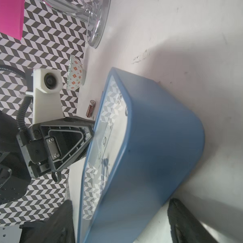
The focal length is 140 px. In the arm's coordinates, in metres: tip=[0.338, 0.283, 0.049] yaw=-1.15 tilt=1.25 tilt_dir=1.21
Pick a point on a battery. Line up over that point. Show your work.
Battery: pixel (91, 108)
Spot straight below the gripper: (109, 202)
Gap right in the picture ~ -0.170 m
Gap up in the picture ~ 0.134 m
Picture right, in the arm's axes = (cos(yaw), sin(yaw)) = (cos(-1.15), sin(-1.15)) = (0.408, -0.913)
Picture up, in the arm's axes = (-sin(yaw), cos(yaw)) = (0.913, 0.408)
Move = gap right * picture right + gap up * picture up = -0.170 * (0.408, -0.913) + 0.134 * (0.913, 0.408) = (0.053, 0.210) m
New position = tip + move = (0.338, 0.283) + (0.053, 0.210) = (0.391, 0.493) m
Length of the move = sqrt(0.053**2 + 0.210**2) = 0.217 m
Lined up before the move (within 0.02 m)? 0.217 >= 0.02, so no
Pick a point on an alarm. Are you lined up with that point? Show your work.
Alarm: pixel (142, 147)
Spot straight below the gripper: (109, 202)
Gap right in the picture ~ 0.042 m
Gap up in the picture ~ 0.030 m
Picture right, in the arm's axes = (cos(yaw), sin(yaw)) = (cos(-1.15), sin(-1.15)) = (0.408, -0.913)
Picture up, in the arm's axes = (-sin(yaw), cos(yaw)) = (0.913, 0.408)
Move = gap right * picture right + gap up * picture up = 0.042 * (0.408, -0.913) + 0.030 * (0.913, 0.408) = (0.045, -0.026) m
New position = tip + move = (0.338, 0.283) + (0.045, -0.026) = (0.383, 0.257) m
Length of the move = sqrt(0.045**2 + (-0.026)**2) = 0.052 m
Lined up (within 0.02 m)? 0.052 >= 0.02, so no
